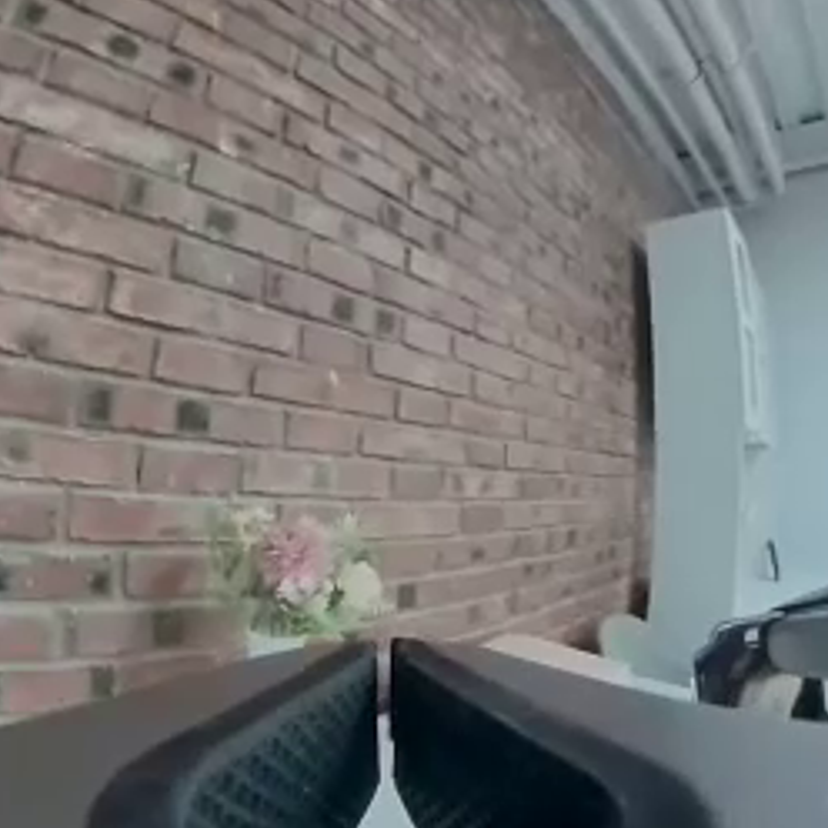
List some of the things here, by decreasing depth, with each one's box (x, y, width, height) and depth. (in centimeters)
- white cabinet: [644, 210, 131, 464]; 135.7 cm
- pink flower bouquet: [210, 504, 174, 134]; 41.6 cm

